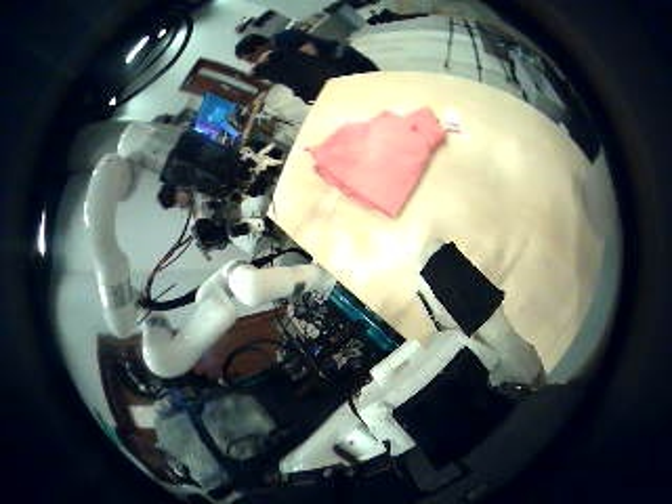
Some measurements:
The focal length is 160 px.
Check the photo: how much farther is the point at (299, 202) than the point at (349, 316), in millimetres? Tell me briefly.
Close to 97 millimeters.
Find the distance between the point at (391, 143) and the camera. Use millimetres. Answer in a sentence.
I'd say 348 millimeters.
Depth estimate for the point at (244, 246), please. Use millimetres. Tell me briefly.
1371 millimeters or so.
